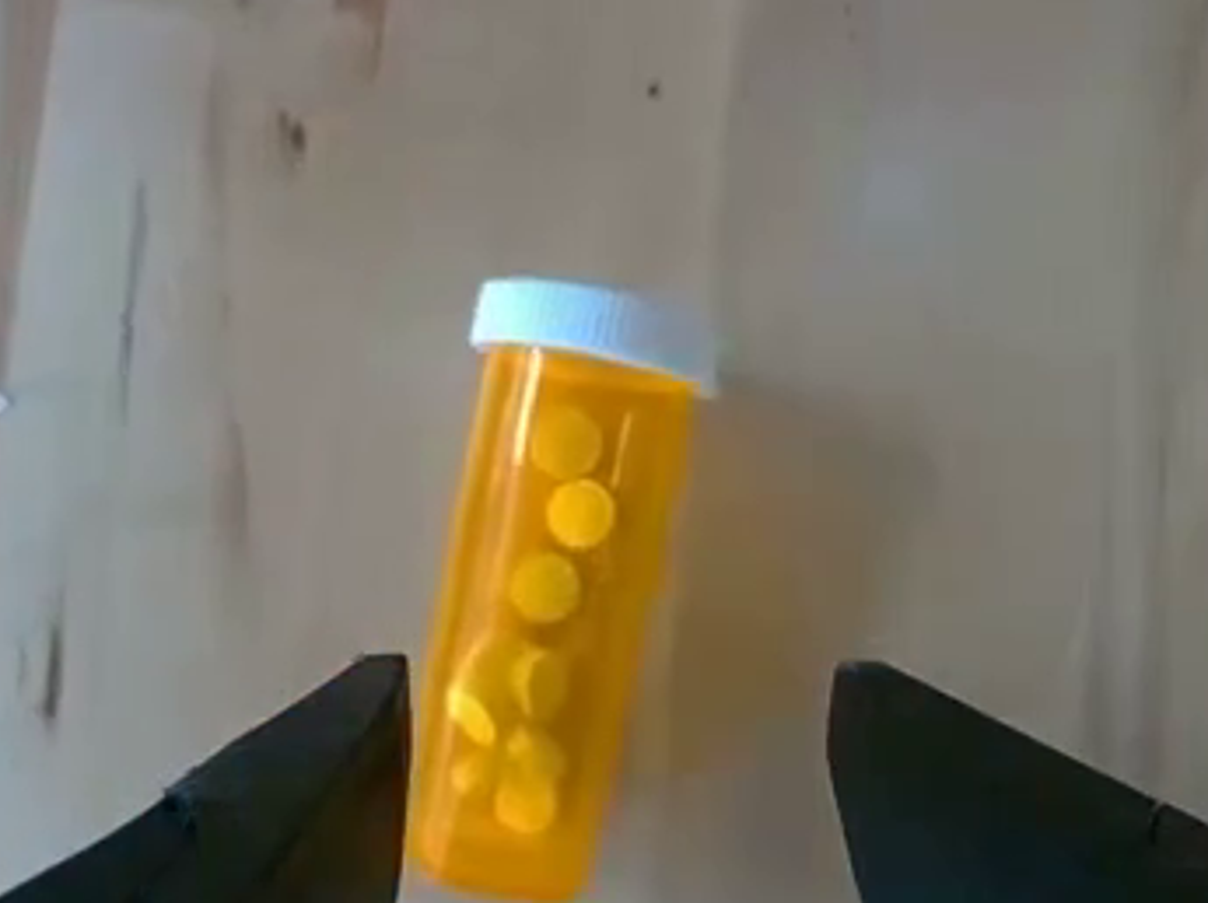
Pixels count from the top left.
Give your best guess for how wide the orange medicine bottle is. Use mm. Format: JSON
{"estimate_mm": 23}

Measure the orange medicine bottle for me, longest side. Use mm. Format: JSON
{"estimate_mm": 64}

